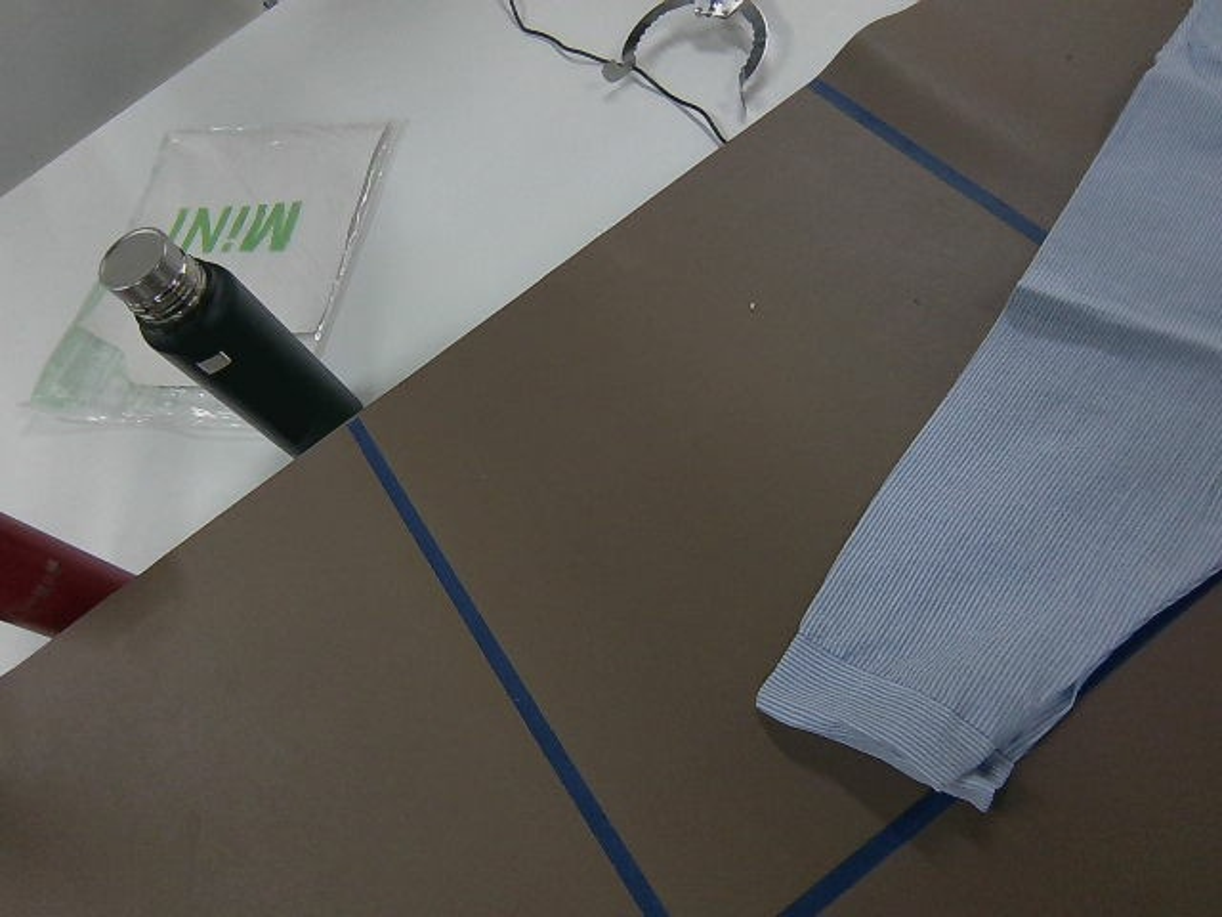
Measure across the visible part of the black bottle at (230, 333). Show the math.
True size ≈ 6.7 cm
Edges: (189, 374), (261, 303)
Size in pixels = √((261 − 189)² + (374 − 303)²) = 101 px
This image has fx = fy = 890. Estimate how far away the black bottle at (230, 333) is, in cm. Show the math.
Depth = focal length × true size ÷ size in pixels = 890 × 6.7 ÷ 101 = 59.0 cm
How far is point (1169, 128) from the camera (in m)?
0.533
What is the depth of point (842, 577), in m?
0.465
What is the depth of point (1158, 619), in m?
0.418
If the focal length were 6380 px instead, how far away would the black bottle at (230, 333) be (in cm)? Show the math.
Depth = focal length × true size ÷ size in pixels = 6380 × 6.7 ÷ 101 = 423.2 cm
